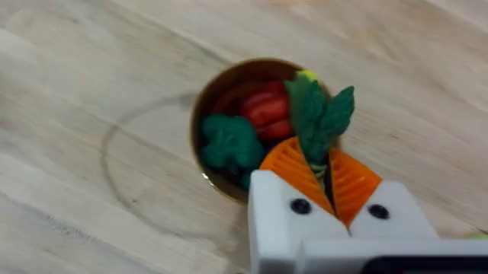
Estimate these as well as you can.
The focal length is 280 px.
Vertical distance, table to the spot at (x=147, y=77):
0.000 m
